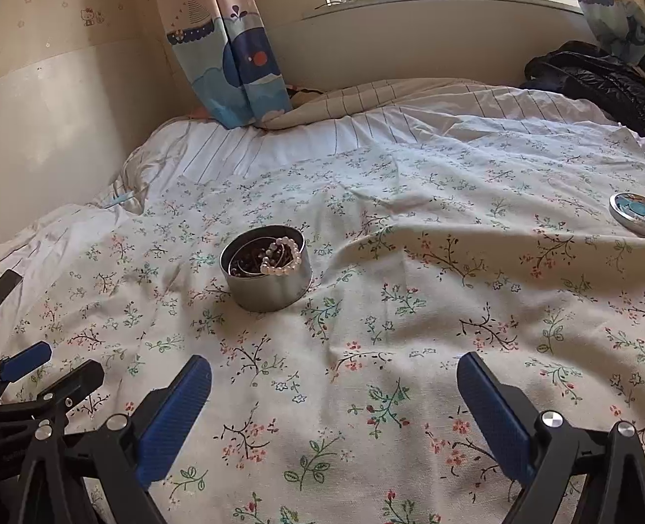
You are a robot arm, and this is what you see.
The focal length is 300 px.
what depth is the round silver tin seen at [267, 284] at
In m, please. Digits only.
0.302
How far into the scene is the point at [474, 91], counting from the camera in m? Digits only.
0.699
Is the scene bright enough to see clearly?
Yes, soft light makes the scene clear enough to see.
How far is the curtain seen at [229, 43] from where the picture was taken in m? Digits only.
0.827
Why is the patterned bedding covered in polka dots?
It isn't covered in polka dots; it has a print of small flowers and leafy sprigs.
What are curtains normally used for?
They are normally used to cover a window and block light or give privacy.
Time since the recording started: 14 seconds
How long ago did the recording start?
The recording started 14 seconds ago.
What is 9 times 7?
9 times 7 is 63.
